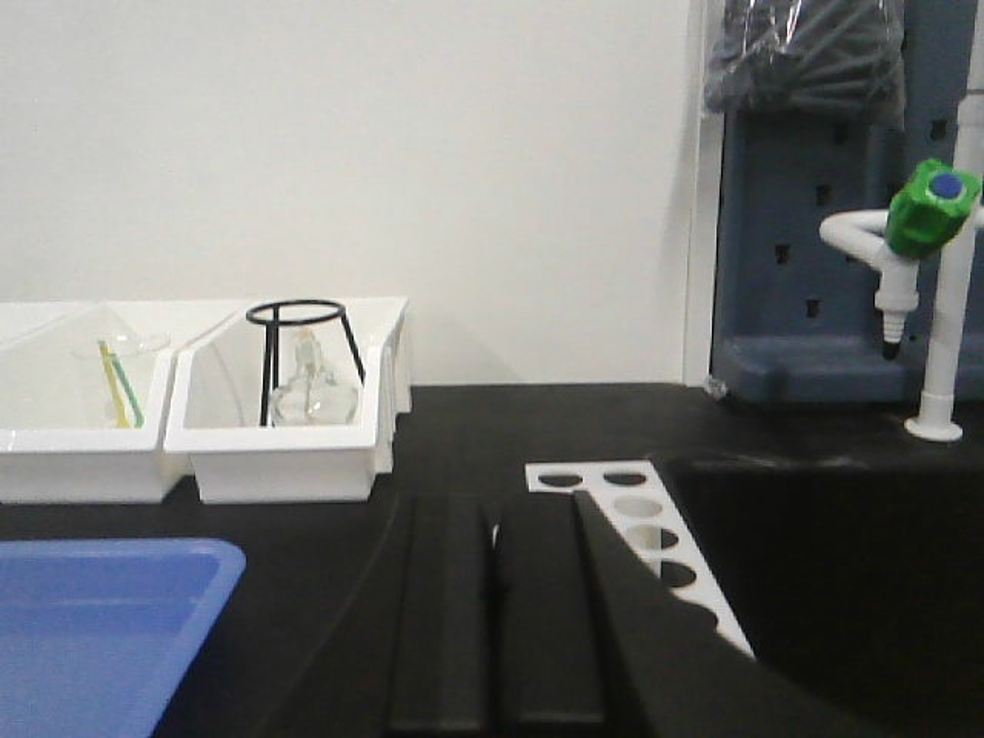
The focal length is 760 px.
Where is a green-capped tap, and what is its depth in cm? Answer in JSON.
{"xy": [930, 202], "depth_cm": 43.0}
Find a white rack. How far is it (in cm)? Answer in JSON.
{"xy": [648, 517], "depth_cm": 37.4}
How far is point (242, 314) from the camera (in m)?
0.707
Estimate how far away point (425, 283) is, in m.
0.812
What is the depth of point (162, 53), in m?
0.757
